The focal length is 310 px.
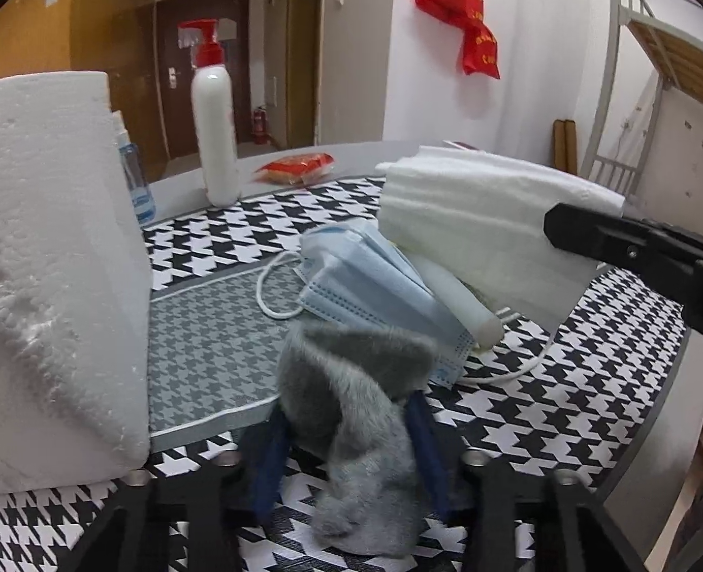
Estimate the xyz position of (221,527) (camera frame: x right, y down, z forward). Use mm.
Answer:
(-27, 49, 46)

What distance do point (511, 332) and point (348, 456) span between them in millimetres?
142

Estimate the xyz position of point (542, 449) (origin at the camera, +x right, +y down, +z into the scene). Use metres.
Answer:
(0.097, 0.079, 0.119)

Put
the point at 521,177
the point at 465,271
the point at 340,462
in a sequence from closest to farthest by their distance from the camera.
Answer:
the point at 340,462, the point at 521,177, the point at 465,271

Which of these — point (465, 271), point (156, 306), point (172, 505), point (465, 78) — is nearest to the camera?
point (172, 505)

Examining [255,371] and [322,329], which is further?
[255,371]

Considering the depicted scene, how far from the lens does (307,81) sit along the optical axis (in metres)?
2.24

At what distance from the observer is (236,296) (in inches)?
7.73

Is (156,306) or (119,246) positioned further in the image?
(156,306)

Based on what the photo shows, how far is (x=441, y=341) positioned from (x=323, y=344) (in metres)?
0.07

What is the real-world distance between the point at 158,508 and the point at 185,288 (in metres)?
0.17

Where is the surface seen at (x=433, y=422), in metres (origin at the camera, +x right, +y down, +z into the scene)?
(0.026, 0.042, 0.090)

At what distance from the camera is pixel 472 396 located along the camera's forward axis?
14.5cm

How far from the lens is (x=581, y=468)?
10.8 centimetres

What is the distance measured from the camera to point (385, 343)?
0.341 ft

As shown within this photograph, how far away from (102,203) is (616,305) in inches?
15.26

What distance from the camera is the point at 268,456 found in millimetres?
76

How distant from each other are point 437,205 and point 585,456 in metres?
0.15

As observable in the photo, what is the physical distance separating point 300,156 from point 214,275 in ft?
0.66

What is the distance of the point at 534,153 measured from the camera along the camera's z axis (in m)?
1.74

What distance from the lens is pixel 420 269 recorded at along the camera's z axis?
0.487 feet

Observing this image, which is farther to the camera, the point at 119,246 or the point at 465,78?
the point at 465,78

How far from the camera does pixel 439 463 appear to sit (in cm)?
7.1
